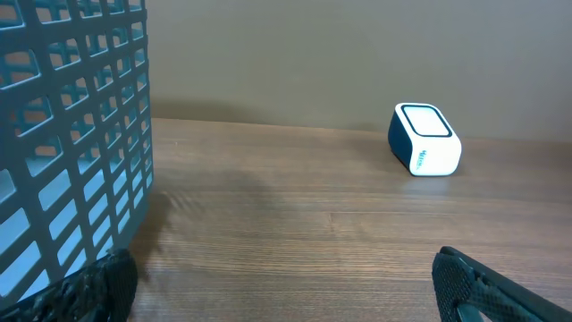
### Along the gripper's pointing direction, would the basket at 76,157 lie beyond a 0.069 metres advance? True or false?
true

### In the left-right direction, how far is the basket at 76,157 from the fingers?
left 0.135 metres

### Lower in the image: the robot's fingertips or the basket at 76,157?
the robot's fingertips

